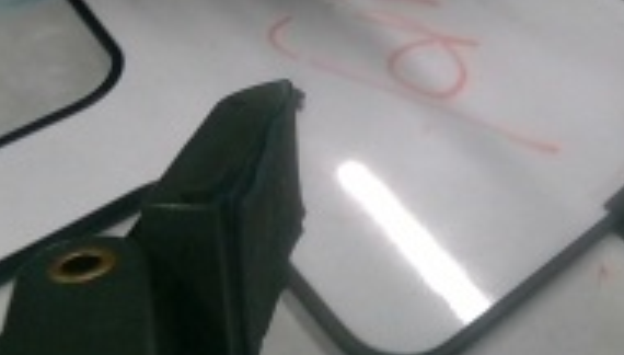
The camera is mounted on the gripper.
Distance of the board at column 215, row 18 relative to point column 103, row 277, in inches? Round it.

7

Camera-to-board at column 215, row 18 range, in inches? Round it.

9

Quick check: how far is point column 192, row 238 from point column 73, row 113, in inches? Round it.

6

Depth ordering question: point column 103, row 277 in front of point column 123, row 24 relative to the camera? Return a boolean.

true

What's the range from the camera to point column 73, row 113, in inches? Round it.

9

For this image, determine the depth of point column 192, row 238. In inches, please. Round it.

3

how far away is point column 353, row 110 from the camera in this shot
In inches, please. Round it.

8

